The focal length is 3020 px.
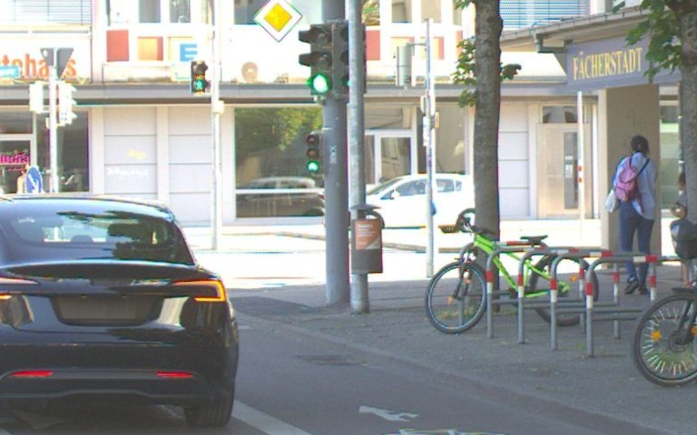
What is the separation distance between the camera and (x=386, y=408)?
67.5 feet

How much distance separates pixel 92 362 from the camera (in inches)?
683

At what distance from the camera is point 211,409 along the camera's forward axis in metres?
17.7

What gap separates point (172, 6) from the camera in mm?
78151

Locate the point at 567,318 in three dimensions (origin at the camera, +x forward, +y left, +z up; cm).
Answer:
(2881, -209, -96)

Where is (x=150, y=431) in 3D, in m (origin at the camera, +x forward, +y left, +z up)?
(18.74, 1.22, -1.31)

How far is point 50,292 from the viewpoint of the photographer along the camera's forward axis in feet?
57.2

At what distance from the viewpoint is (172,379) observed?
57.2 feet

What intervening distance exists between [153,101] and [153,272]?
198 ft

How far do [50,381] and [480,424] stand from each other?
330 cm

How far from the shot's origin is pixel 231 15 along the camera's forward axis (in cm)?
7865

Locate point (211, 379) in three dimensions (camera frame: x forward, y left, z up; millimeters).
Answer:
(17528, 791, -929)

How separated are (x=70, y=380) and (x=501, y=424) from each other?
3.35 m

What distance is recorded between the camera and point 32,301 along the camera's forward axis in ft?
57.5

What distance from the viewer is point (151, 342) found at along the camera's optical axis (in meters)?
17.4

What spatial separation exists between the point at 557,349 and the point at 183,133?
53.6 meters

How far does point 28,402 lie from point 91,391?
36 centimetres
